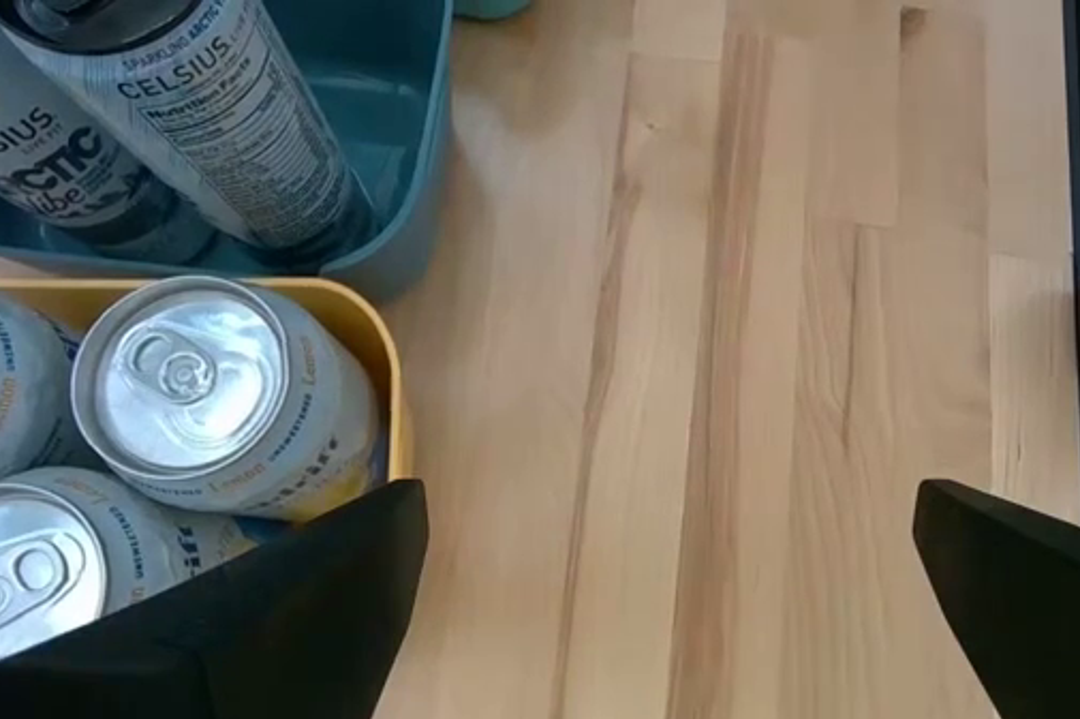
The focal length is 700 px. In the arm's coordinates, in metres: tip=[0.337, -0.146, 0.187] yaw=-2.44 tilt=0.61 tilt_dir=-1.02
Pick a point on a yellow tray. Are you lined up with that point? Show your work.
Yellow tray: at (71, 300)
Spot straight below the gripper: (603, 550)
Gap right in the picture ≈ -0.180 m
Gap up in the picture ≈ 0.077 m
Picture right, in the arm's axes = (cos(yaw), sin(yaw)) = (cos(-2.44), sin(-2.44)) = (-0.764, -0.645)
Picture up, in the arm's axes = (-sin(yaw), cos(yaw)) = (0.645, -0.764)
Move = gap right × picture right + gap up × picture up = -0.180 × (-0.764, -0.645) + 0.077 × (0.645, -0.764) = (0.187, 0.057) m
Goal = tip + move = (0.337, -0.146) + (0.187, 0.057) = (0.524, -0.089) m
Length of the move = √(0.187² + 0.057²) = 0.195 m
Lined up (within 0.02 m)? 0.195 ≥ 0.02, so no
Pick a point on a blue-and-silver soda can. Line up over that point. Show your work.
Blue-and-silver soda can: at (176, 67)
Spot straight below the gripper: (603, 550)
Gap right in the picture ≈ -0.117 m
Gap up in the picture ≈ 0.114 m
Picture right, in the arm's axes = (cos(yaw), sin(yaw)) = (cos(-2.44), sin(-2.44)) = (-0.764, -0.645)
Picture up, in the arm's axes = (-sin(yaw), cos(yaw)) = (0.645, -0.764)
Move = gap right × picture right + gap up × picture up = -0.117 × (-0.764, -0.645) + 0.114 × (0.645, -0.764) = (0.163, -0.012) m
Goal = tip + move = (0.337, -0.146) + (0.163, -0.012) = (0.500, -0.158) m
Length of the move = √(0.163² + (-0.012)²) = 0.163 m
Lined up before moving (within 0.02 m)? 0.163 ≥ 0.02, so no
